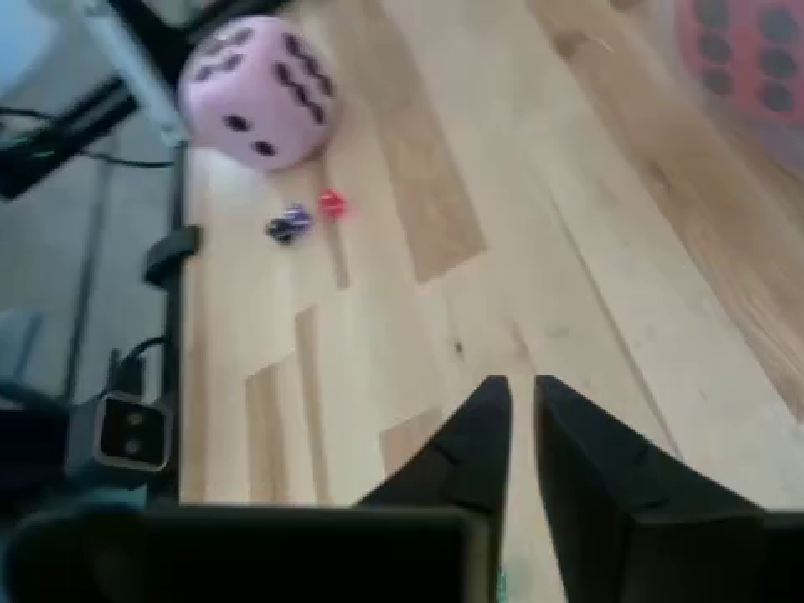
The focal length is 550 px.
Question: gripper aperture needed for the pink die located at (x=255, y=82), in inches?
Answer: 4

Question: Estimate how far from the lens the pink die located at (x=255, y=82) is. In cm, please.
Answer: 36

